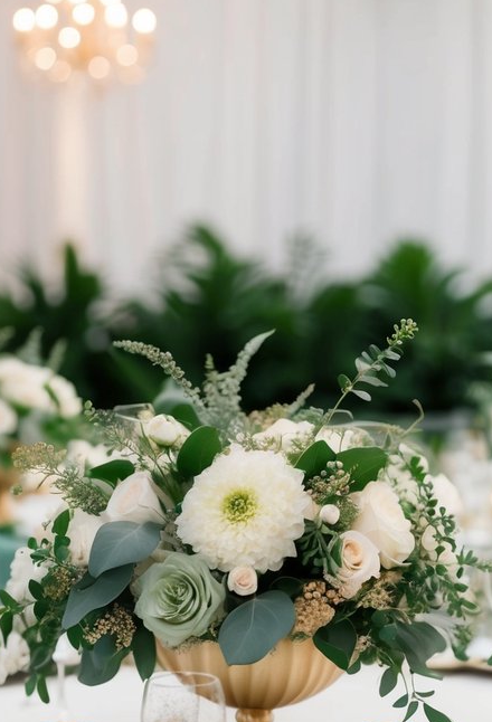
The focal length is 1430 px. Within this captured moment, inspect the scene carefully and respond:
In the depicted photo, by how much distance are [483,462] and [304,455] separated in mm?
2087

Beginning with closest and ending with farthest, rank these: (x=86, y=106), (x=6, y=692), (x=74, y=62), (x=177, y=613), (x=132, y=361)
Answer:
(x=177, y=613) → (x=6, y=692) → (x=132, y=361) → (x=74, y=62) → (x=86, y=106)

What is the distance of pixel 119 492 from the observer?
5.35ft

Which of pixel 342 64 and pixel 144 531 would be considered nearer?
pixel 144 531

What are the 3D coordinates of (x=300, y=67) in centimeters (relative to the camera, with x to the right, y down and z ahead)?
(40, -218, 1075)

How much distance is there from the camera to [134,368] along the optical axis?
19.4ft

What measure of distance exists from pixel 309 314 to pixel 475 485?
9.06 feet

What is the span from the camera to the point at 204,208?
10.7 meters

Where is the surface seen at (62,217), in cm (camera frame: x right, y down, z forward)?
(-132, -103, 1031)

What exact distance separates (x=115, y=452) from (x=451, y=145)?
908 centimetres

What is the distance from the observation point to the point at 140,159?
10571 mm

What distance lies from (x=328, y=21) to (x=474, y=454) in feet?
24.8

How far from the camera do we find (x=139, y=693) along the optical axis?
2216mm

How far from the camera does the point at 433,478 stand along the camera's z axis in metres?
1.80

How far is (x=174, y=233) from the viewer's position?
34.5 ft

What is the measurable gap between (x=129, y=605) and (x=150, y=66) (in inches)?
366

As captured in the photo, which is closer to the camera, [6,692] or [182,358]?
[6,692]

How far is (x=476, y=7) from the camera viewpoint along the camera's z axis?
10.7 m

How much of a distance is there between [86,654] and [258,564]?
0.23 meters

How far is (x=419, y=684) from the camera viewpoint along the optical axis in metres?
2.24

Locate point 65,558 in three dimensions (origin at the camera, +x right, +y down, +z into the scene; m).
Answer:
(-0.21, 0.23, 1.64)

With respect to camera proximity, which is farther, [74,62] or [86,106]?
[86,106]

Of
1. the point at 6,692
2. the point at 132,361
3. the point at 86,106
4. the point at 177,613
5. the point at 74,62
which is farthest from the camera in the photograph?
the point at 86,106
